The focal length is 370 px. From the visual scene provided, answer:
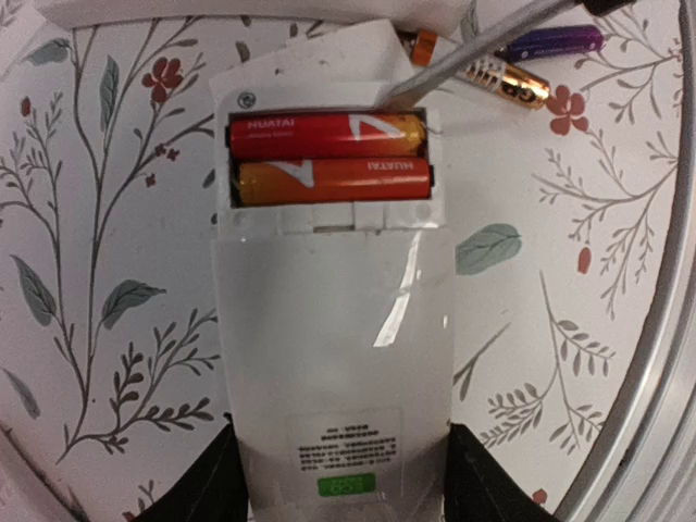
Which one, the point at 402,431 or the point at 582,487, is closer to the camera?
the point at 402,431

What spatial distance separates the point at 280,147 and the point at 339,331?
0.042 meters

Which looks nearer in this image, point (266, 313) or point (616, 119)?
point (266, 313)

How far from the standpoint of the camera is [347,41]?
0.293ft

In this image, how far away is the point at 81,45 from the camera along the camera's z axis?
0.099 meters

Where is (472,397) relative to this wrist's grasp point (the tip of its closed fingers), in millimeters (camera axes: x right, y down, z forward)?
(38, -9, 9)

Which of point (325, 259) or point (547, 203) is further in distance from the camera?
point (547, 203)

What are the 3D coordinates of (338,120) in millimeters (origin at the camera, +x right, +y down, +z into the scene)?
(-1, -30, 77)

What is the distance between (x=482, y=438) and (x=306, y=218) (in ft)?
0.289

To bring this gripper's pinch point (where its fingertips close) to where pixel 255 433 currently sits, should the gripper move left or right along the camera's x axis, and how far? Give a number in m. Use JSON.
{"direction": "left", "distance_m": 0.022}

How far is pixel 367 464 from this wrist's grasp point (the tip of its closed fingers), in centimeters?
1.1

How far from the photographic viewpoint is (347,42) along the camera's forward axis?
3.51 inches

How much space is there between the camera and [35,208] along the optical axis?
0.331ft

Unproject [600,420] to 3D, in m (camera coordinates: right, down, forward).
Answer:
(0.093, 0.060, 0.104)

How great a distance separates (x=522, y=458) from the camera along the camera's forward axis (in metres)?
0.104

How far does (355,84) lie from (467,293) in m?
0.064

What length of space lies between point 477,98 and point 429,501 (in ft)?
0.388

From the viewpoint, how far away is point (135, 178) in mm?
101

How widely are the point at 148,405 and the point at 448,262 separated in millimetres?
101

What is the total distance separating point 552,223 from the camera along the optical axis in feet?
0.334

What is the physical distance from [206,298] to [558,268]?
0.107m

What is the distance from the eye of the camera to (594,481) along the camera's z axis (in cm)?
10.4

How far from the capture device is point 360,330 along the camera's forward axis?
80mm

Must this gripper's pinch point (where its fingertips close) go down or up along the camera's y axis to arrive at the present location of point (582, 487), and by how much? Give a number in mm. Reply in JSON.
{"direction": "down", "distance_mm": 38}

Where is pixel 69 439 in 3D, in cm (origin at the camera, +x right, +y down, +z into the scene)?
(-10.6, 7.1, 10.3)
